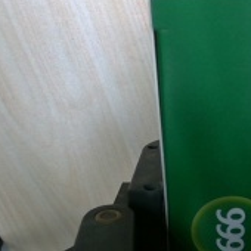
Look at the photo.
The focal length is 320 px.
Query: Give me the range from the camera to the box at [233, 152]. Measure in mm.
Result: 64 millimetres.
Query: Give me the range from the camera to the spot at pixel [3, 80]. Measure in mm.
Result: 211 millimetres.
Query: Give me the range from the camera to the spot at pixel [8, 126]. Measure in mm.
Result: 219 millimetres.
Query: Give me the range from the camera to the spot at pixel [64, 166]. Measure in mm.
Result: 223 millimetres.
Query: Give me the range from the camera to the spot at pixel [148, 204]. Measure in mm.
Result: 79 millimetres.
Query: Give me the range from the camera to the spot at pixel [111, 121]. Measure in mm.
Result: 210 millimetres.
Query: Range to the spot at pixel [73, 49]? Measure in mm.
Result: It's about 201 millimetres away.
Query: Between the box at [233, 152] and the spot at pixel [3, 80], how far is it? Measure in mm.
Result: About 177 millimetres.
